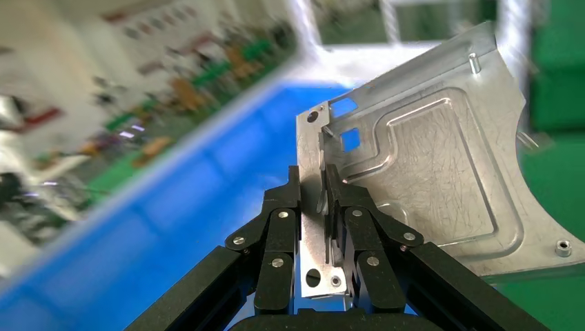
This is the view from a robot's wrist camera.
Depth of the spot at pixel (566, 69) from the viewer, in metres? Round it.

It's about 1.04 m away.

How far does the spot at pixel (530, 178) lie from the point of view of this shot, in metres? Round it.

Maybe 0.64 m.

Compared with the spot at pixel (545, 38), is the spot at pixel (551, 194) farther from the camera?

No

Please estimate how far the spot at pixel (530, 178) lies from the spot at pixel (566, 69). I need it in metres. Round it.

Roughly 0.70 m.

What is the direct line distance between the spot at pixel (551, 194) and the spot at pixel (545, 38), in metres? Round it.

Around 0.91 m.

